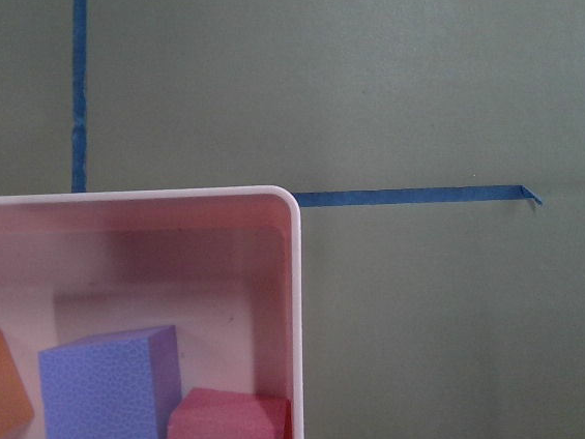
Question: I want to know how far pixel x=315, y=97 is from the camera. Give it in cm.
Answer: 34.0cm

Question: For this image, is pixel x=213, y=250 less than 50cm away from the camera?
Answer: Yes

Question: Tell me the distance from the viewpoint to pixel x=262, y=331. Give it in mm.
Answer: 325mm

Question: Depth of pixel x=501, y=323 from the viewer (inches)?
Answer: 12.7in

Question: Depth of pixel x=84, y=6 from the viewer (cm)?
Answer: 35.1cm

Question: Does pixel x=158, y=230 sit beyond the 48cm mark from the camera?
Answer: No

